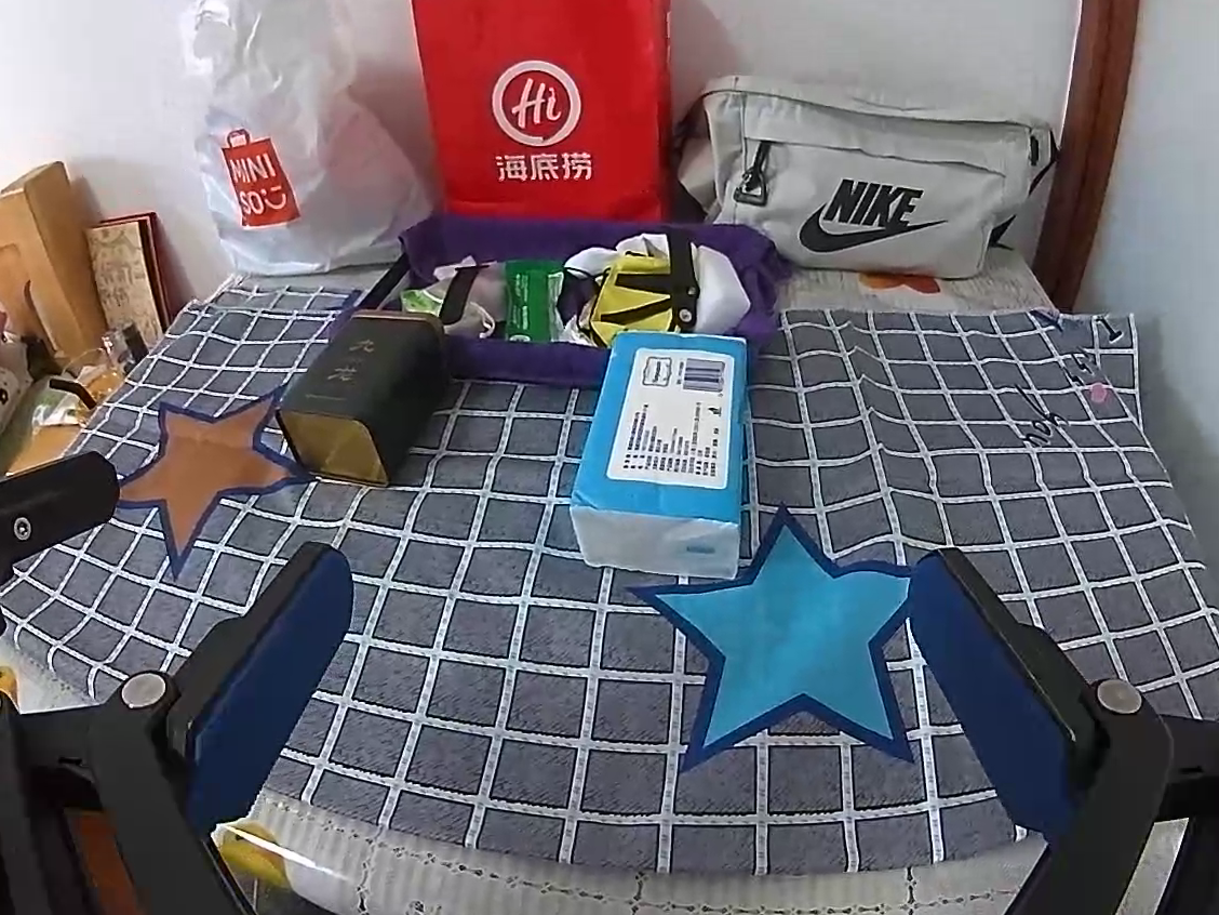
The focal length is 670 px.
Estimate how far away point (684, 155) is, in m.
0.653
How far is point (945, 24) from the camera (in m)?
0.607
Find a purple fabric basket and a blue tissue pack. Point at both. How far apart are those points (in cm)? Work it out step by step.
Purple fabric basket: at (441, 241), depth ≈ 66.1 cm
Blue tissue pack: at (657, 494), depth ≈ 34.2 cm
Offset in the image plane ≈ 28.4 cm
Depth offset = 66.1 - 34.2 = 31.9 cm
Straight-line distance = sqrt(offset in the image plane^2 + depth offset^2) = sqrt(28.4^2 + 31.9^2) = 42.7 cm
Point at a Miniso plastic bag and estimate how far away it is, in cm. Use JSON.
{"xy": [308, 187], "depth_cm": 56.8}
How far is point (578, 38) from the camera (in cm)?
54.9
